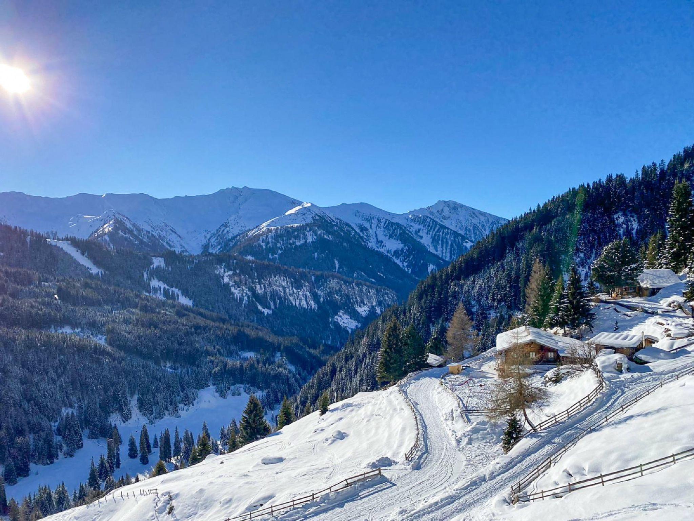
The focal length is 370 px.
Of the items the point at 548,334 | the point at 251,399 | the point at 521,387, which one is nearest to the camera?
the point at 521,387

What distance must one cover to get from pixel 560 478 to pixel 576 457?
2.40 metres

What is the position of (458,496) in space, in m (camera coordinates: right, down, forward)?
(7.04, 14.84, 23.23)

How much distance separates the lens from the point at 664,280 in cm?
6481

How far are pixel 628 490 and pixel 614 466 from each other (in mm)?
3448

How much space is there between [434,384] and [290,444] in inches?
882

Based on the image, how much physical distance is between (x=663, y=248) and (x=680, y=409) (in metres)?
66.0

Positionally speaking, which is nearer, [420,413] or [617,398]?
[617,398]

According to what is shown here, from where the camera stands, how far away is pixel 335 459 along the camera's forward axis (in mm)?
35031

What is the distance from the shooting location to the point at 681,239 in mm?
62406

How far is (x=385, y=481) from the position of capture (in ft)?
88.0

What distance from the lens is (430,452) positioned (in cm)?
3128

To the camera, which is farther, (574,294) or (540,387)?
(574,294)

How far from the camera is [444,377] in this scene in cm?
5697

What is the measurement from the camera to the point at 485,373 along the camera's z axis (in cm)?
5531

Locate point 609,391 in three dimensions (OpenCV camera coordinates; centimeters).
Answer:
(2430, 1212, 3422)

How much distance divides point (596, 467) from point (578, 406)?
43.6 feet

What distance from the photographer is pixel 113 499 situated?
3822cm

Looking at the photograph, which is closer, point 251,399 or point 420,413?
point 420,413

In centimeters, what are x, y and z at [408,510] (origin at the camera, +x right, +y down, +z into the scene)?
(373, 1523, 2253)

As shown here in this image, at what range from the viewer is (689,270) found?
56.0 metres

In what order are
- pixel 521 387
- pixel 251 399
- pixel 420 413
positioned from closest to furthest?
pixel 521 387, pixel 420 413, pixel 251 399

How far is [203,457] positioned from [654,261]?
9715cm
